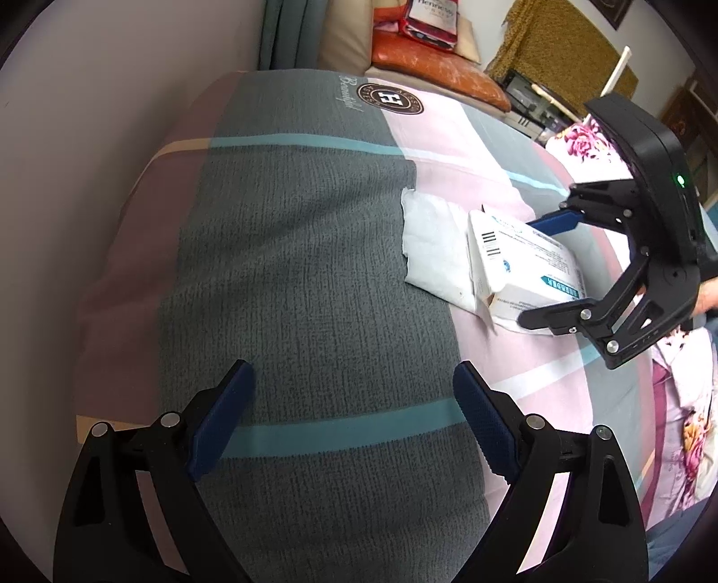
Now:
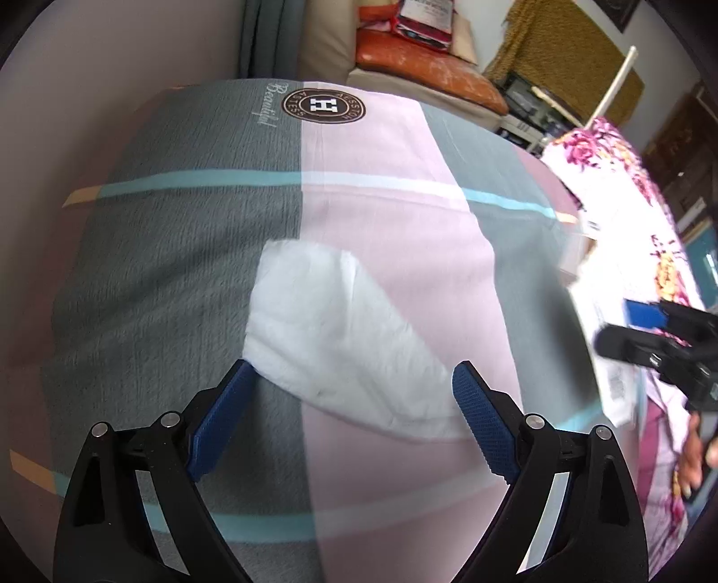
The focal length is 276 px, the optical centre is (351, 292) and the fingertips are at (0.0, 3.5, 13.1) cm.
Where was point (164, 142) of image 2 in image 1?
[267, 111]
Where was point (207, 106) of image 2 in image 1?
[293, 88]
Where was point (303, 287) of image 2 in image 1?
[437, 221]
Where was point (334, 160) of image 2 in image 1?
[417, 141]
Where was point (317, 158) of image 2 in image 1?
[404, 139]
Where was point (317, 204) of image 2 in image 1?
[425, 169]
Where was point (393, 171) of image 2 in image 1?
[458, 153]
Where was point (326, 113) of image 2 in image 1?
[394, 105]
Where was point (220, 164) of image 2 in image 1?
[334, 133]
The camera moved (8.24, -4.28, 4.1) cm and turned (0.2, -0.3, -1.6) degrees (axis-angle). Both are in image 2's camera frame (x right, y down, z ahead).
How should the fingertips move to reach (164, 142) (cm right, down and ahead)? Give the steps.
Same point in image 1: (267, 111)
Lens distortion: too large to triangulate
Depth by eye ≈ 16.3 cm
Right of the camera ≈ -15.4 cm
Down from the camera ≈ -12.3 cm
Offset = (right, down, depth) - fingertips = (-15.4, -12.3, 16.3) - (0.0, 3.5, 13.1) = (-15.4, -15.8, 3.2) cm
Between the fingers? no
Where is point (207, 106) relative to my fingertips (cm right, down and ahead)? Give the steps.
Same point in image 1: (293, 88)
Lens distortion: too large to triangulate
Depth by eye ≈ 19.5 cm
Right of the camera ≈ -14.0 cm
Down from the camera ≈ -18.0 cm
Offset = (right, down, depth) - fingertips = (-14.0, -18.0, 19.5) - (0.0, 3.5, 13.1) = (-14.0, -21.5, 6.4) cm
Between the fingers? no
